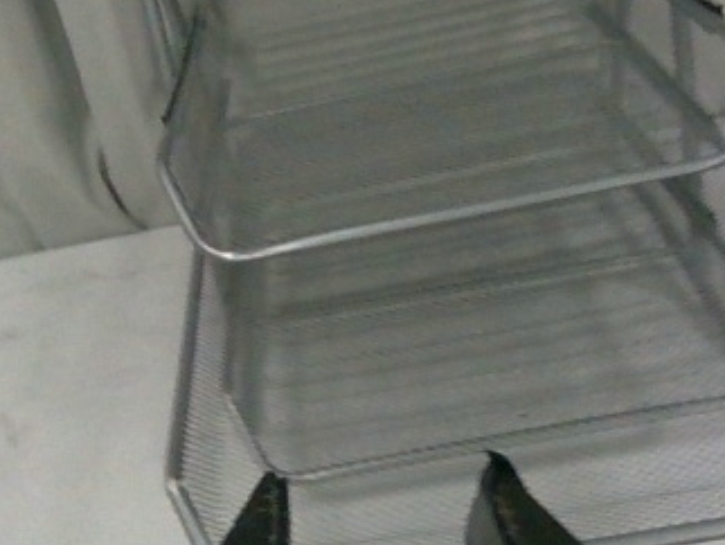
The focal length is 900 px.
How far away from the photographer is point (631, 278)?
59.6 centimetres

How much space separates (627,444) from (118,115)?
426mm

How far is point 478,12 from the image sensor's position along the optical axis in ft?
2.215

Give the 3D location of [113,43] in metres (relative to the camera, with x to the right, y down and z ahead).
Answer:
(-0.178, -0.163, 0.627)

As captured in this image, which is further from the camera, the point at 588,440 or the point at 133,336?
the point at 133,336

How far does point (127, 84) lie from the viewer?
2.132 feet

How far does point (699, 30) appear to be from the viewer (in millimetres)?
452

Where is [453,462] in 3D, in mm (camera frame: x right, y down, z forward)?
(48, 103, 490)

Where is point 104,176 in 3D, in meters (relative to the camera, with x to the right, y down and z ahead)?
(-0.209, -0.078, 0.712)

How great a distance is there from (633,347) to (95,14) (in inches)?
16.38

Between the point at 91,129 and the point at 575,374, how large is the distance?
0.405m

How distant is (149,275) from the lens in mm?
698

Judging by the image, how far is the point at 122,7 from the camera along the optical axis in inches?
24.12

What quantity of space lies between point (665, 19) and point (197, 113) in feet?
0.853

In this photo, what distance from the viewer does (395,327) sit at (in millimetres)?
595

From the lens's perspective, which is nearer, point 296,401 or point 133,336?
point 296,401

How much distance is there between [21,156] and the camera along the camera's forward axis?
676 mm

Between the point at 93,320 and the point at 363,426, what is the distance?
0.250 meters

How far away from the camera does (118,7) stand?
0.612m

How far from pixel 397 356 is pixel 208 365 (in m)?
0.193
